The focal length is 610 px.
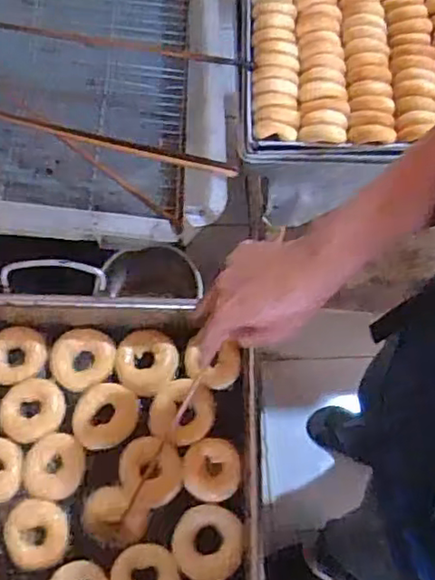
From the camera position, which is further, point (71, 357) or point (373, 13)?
point (373, 13)

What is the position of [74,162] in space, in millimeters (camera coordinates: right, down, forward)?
(-223, -201, 941)

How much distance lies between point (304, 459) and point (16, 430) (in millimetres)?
949

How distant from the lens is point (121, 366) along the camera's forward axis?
2.552ft

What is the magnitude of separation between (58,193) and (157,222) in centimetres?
21.5

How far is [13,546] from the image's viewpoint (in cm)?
70.9

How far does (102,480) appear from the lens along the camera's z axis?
74.4 centimetres

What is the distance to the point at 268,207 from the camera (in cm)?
106.2

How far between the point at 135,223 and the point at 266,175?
264mm

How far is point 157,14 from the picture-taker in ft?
3.587

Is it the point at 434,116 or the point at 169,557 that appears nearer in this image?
the point at 169,557

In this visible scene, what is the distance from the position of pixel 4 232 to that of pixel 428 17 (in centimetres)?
72.9

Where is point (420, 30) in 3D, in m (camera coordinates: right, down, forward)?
(0.324, -0.415, 0.939)

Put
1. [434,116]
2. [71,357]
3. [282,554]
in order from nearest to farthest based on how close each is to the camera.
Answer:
[71,357], [434,116], [282,554]

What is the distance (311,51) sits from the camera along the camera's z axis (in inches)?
36.52

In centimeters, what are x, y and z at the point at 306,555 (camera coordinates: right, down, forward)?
(19.9, 58.3, 143.8)

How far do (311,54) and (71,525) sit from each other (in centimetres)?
73.1

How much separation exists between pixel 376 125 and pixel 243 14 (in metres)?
0.296

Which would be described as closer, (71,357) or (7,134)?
(71,357)

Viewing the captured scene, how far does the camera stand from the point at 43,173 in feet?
3.048

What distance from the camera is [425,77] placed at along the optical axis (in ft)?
3.005

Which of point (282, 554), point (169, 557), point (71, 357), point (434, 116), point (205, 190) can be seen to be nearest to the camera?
point (169, 557)

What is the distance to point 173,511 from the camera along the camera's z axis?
0.728 m
